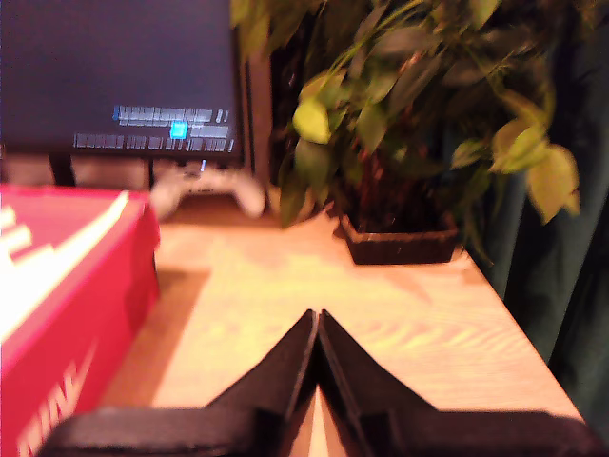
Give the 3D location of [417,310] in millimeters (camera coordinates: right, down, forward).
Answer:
(107, 82, 432)

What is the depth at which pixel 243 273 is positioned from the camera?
0.482 m

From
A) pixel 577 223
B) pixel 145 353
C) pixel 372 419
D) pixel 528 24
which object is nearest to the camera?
pixel 372 419

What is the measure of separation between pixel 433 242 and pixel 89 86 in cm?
39.7

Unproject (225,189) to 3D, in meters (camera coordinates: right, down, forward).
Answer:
(-0.118, -0.054, 0.607)

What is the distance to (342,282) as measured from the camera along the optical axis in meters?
0.470

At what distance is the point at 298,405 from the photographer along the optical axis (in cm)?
8.9

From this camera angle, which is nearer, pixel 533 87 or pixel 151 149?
pixel 533 87

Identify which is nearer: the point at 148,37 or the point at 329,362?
the point at 329,362

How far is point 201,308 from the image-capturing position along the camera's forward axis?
428mm

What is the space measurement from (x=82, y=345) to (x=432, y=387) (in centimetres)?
26.3

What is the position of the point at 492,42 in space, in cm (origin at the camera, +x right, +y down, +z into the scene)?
(16.6, -17.0, 39.6)

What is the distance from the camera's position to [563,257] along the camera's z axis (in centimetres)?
63.7

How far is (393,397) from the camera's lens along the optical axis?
0.082 meters

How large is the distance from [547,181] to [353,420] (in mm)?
368

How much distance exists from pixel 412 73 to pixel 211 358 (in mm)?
309

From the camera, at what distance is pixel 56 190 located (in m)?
0.393

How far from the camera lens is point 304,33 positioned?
0.516 m

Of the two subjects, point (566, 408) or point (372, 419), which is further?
point (566, 408)

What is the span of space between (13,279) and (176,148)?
0.731 feet

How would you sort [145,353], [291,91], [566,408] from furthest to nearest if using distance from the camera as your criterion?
[291,91]
[145,353]
[566,408]

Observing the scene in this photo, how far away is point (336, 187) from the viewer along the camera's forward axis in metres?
0.500

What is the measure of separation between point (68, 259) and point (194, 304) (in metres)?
0.149
